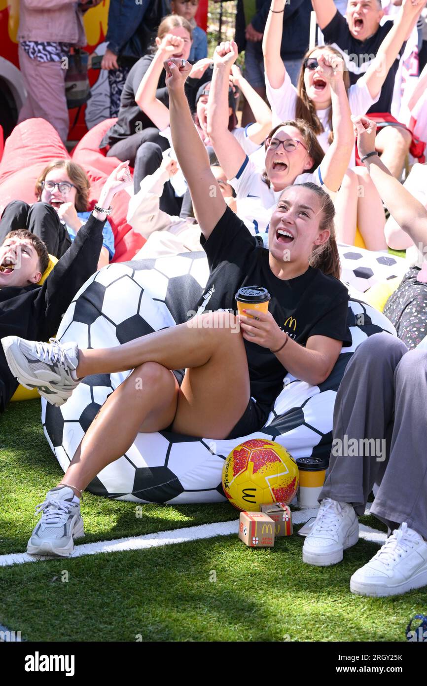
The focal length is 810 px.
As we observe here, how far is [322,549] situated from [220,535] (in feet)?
1.21

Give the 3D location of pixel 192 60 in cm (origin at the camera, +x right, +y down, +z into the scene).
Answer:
(-18, -243, 695)

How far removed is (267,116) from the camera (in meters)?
5.21

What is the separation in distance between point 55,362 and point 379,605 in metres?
1.20

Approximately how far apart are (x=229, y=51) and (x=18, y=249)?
1.39m

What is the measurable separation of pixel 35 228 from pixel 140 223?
597 millimetres

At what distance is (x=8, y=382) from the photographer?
3623mm

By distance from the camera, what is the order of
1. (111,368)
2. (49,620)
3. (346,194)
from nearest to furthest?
1. (49,620)
2. (111,368)
3. (346,194)

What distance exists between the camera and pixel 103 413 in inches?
104

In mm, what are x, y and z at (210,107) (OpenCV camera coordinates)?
(-17, -1248, 4285)

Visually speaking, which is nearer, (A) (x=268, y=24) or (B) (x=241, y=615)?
(B) (x=241, y=615)

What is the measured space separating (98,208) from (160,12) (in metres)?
4.29

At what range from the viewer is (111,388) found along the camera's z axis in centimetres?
314

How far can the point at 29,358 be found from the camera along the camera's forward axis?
2.51 meters

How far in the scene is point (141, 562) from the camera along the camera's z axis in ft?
7.96

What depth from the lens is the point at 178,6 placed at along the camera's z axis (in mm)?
6949

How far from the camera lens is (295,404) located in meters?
3.05

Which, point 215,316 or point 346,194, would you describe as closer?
point 215,316

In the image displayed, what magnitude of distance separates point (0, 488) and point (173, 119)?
4.95 feet

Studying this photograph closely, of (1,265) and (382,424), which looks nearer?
(382,424)

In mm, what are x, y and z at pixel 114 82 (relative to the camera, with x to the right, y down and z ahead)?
(-912, -2388, 7406)

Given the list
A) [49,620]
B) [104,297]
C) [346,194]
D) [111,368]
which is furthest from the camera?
[346,194]

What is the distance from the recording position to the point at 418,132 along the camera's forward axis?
6316mm
